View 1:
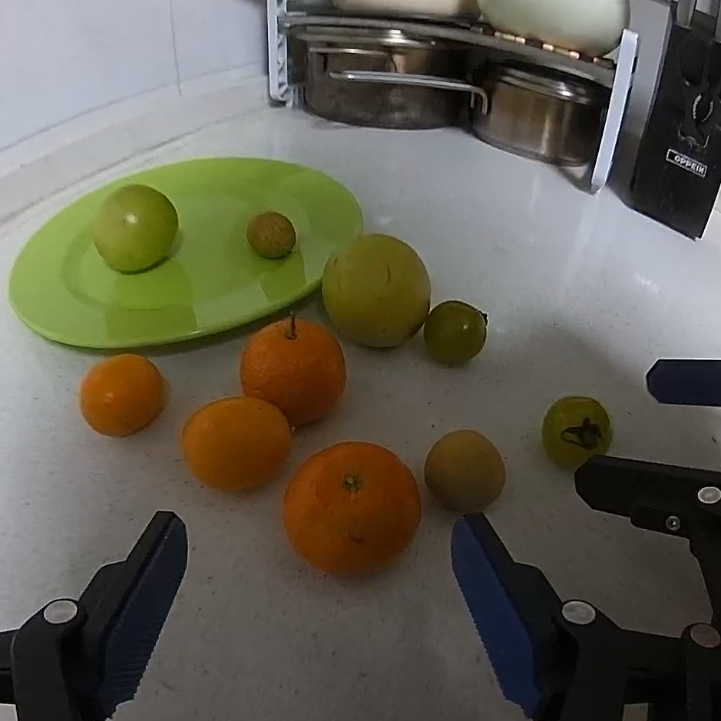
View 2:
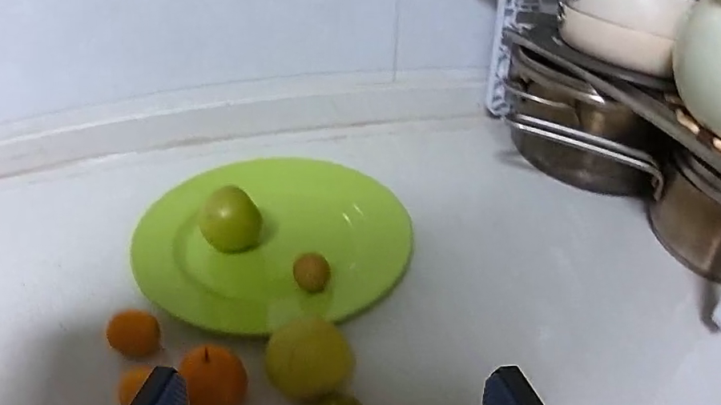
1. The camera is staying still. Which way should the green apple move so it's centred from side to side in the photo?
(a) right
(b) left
a
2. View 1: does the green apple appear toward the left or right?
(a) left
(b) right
a
